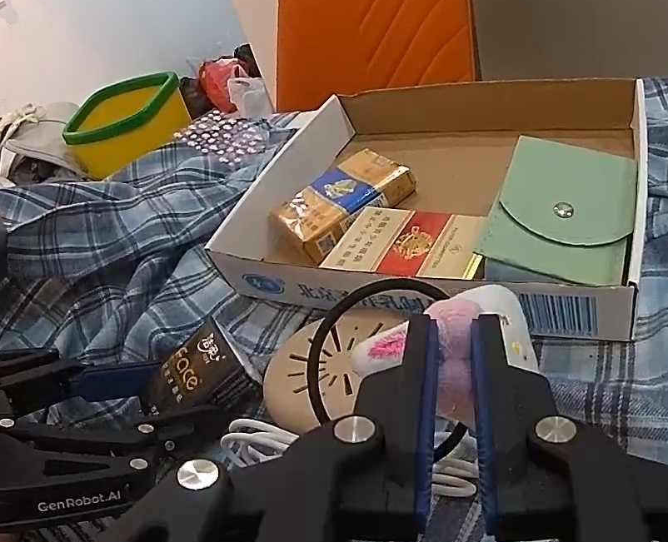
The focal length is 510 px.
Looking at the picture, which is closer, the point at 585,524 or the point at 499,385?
the point at 585,524

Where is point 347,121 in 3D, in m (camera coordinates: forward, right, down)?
(0.416, 0.009, -0.124)

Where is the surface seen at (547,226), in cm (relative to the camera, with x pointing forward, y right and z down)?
(22.7, 10.1, -2.0)

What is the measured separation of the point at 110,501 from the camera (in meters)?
0.164

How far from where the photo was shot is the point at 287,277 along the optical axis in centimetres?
28.3

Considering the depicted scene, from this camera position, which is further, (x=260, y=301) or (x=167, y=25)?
(x=167, y=25)

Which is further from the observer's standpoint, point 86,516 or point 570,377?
point 570,377

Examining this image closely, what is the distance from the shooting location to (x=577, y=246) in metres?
0.218

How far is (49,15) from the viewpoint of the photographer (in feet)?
7.494

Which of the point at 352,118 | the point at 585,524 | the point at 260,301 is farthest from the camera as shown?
the point at 352,118

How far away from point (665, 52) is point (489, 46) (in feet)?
1.282

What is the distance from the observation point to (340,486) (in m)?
0.070

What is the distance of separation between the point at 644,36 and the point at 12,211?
3.598 feet

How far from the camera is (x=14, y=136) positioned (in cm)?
53.3

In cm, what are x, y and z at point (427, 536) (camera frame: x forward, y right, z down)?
(17.8, 3.0, 10.4)

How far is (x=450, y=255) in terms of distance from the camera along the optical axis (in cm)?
25.5

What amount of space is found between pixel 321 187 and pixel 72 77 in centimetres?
284.6

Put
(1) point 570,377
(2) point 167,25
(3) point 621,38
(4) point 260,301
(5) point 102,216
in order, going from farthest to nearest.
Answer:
(2) point 167,25 → (3) point 621,38 → (5) point 102,216 → (4) point 260,301 → (1) point 570,377

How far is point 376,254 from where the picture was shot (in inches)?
10.84

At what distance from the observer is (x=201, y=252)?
38.9 centimetres

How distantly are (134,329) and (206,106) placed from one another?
117.05 inches

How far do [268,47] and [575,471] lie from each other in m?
2.000

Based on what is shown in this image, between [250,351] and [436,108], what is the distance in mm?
227
